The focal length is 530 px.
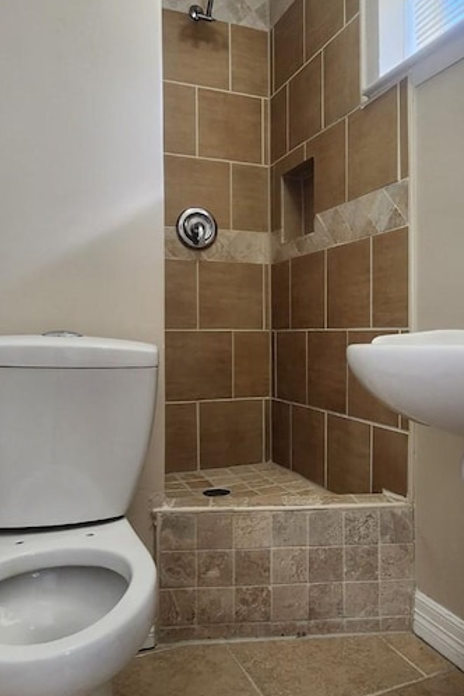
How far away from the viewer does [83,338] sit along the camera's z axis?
1.18 metres

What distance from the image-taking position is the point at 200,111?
2.24m

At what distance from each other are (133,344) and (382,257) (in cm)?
90

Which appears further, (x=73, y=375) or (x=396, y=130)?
(x=396, y=130)

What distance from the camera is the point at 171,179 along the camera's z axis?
2192 millimetres

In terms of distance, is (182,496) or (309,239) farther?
(309,239)

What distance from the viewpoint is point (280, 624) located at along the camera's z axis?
1501 mm

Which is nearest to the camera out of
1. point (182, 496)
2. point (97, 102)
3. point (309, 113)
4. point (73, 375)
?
point (73, 375)

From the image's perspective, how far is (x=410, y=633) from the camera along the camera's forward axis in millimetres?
1530

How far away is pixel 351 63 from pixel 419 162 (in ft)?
1.83

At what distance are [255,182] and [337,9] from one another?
731 mm

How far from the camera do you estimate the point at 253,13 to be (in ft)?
7.62

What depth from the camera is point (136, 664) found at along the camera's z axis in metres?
1.37

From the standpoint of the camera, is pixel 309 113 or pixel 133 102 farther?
pixel 309 113

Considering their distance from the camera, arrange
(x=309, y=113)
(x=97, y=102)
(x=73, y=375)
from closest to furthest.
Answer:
1. (x=73, y=375)
2. (x=97, y=102)
3. (x=309, y=113)

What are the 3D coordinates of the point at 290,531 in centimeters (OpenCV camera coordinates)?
(16, 51, 150)

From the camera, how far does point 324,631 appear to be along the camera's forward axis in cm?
152

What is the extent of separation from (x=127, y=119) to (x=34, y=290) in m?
0.53

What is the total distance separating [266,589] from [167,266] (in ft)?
4.23

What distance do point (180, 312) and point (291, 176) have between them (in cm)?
76

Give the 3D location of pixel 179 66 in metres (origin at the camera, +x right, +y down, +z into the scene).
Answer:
(-0.22, -1.18, 2.18)

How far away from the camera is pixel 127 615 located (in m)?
0.81

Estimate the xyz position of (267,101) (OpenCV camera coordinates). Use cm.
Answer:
(16, -112, 237)
